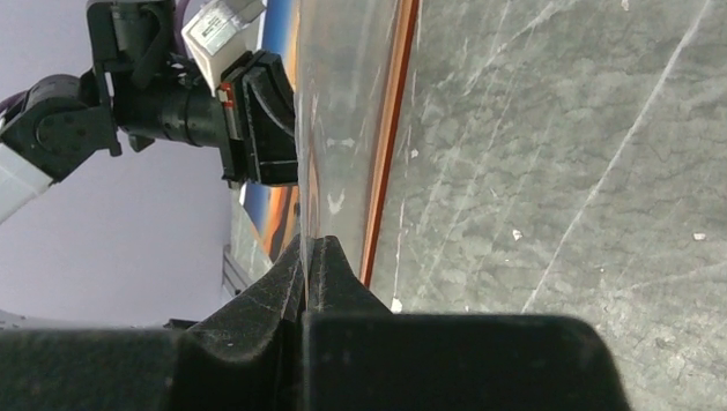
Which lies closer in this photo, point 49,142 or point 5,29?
point 49,142

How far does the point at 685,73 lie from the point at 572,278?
0.111 metres

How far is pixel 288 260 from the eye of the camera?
11.7 cm

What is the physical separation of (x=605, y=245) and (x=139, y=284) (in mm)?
774

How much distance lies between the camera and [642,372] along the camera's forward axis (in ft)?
0.776

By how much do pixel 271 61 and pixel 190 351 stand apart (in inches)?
15.03

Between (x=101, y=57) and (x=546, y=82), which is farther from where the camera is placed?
(x=101, y=57)

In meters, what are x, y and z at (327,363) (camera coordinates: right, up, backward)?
(-0.002, -0.010, -0.032)

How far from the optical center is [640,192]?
0.761ft

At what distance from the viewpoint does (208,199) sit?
850 millimetres

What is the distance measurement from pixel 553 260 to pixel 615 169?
0.198 ft

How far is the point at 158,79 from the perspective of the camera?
0.393 m

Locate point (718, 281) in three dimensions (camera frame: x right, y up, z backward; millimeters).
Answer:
(141, -30, -207)

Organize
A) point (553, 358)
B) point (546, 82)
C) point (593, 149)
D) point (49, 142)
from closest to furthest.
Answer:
1. point (553, 358)
2. point (593, 149)
3. point (546, 82)
4. point (49, 142)

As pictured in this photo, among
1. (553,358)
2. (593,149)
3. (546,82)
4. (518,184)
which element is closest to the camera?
(553,358)

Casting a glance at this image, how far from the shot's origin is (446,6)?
339 millimetres

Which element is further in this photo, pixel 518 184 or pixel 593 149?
pixel 518 184

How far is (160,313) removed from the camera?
864 mm

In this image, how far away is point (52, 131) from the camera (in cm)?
36.7

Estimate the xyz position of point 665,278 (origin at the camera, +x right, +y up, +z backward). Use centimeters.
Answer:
(13.1, -3.2, -22.5)

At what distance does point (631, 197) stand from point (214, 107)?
0.927ft

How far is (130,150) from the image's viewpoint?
0.764 metres

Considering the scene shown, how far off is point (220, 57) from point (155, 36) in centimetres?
6.1
